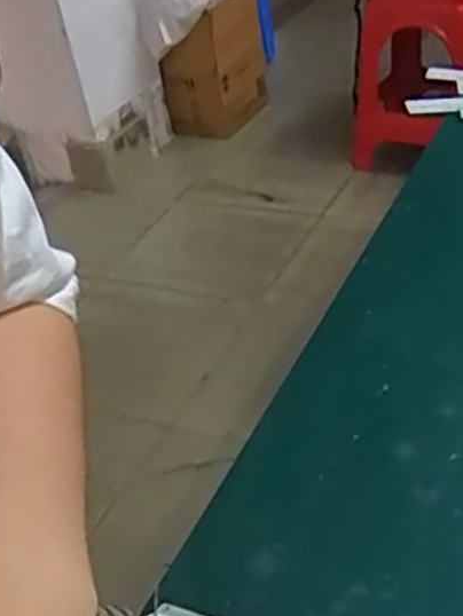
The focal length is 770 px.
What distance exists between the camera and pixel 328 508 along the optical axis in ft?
0.931

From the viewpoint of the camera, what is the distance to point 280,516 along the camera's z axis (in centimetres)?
28.4

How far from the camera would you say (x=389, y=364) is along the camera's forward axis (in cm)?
34.3

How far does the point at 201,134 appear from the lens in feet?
7.095

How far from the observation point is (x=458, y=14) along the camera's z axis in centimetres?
160.9

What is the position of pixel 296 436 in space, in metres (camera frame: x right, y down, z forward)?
(0.028, 0.054, 0.317)

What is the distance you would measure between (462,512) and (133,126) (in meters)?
1.947

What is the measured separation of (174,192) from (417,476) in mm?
1808

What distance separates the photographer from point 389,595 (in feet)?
0.815

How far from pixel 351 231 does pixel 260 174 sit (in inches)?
14.87

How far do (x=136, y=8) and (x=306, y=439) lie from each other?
186.7 cm

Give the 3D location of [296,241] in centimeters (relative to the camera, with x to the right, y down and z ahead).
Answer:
(15.4, -14.8, 177.8)

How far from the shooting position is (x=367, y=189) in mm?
1782

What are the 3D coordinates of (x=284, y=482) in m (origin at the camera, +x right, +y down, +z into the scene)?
(0.021, 0.069, 0.298)

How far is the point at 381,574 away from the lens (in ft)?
0.838

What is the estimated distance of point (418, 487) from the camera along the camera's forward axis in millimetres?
284
